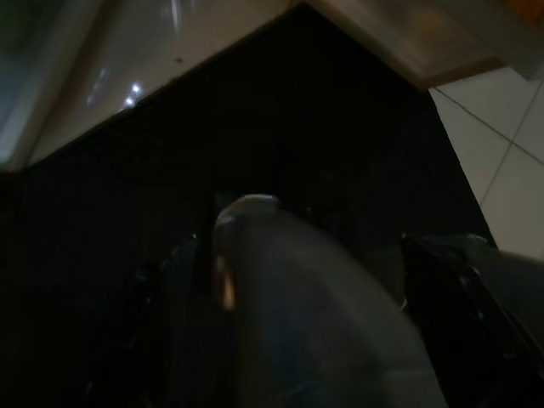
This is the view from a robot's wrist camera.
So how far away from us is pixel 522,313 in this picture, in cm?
About 8.1 cm from the camera.

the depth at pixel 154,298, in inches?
Estimated at 3.0 in.

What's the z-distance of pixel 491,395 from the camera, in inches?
Approximately 2.6 in.

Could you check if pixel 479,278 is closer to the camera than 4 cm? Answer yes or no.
No

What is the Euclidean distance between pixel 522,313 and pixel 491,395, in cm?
It's about 2.5 cm.

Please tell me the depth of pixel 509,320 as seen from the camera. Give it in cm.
The depth is 7.0 cm.

